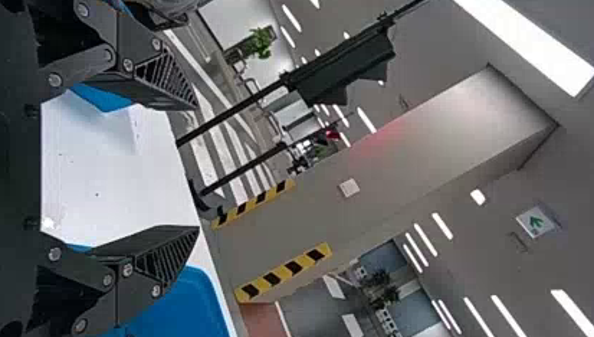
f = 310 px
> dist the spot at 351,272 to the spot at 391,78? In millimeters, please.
about 6723 millimeters
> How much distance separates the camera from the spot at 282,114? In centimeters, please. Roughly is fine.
about 1030 centimeters
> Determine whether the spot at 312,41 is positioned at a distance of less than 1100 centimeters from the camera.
yes
